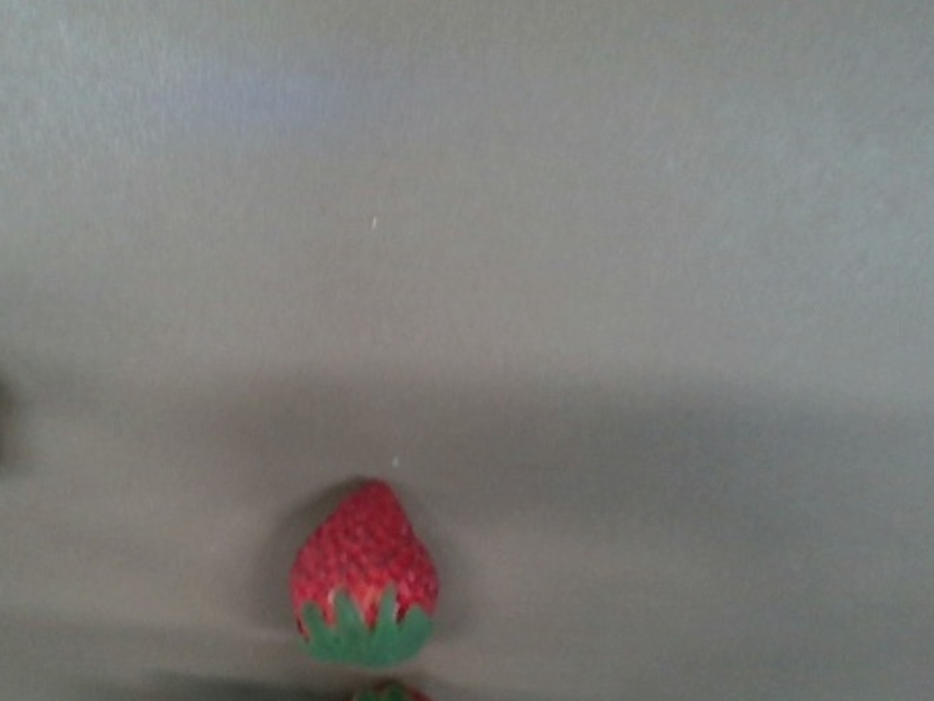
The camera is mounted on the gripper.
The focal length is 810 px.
Operator: width of the red strawberry at pixel (362, 577)? Answer in cm. Tell me briefly.
Robot: Close to 3.1 cm.
Operator: I want to know how far the red strawberry at pixel (362, 577) is from the camera. Answer in cm. Tell me briefly.
Robot: 16.4 cm, roughly.
